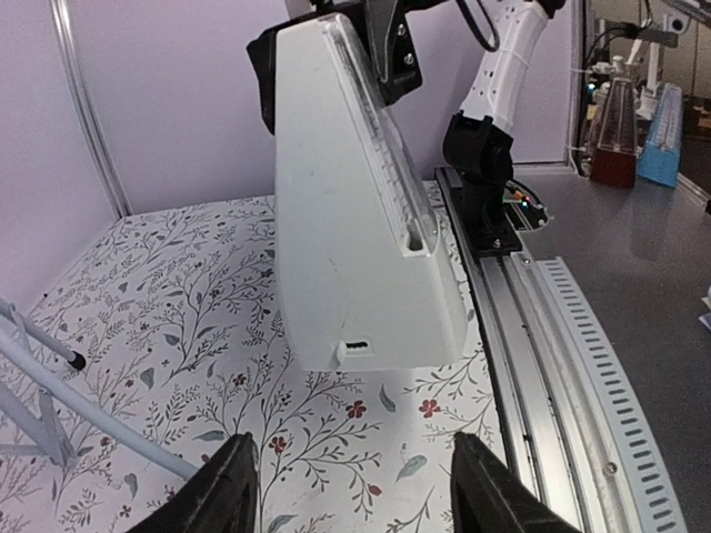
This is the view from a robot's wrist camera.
### How far does the point at (588, 215) sit from the point at (580, 271), in mm?
159

### How far does the point at (233, 462) sit from the point at (190, 30), in mm?
763

### How far does the point at (260, 184) sit from the point at (93, 334), in mm?
454

### From the camera's point of view, is the point at (190, 30) or the point at (322, 234) farther away?
point at (190, 30)

### How do the point at (93, 334) and the point at (233, 462) compare, which is closer to the camera?
point at (233, 462)

### What's the camera's distance to the point at (260, 184), in mm?
766

### Estimate depth: the point at (580, 271). (in mm)
411

### Camera-to-point at (588, 215) range, in mm?
513

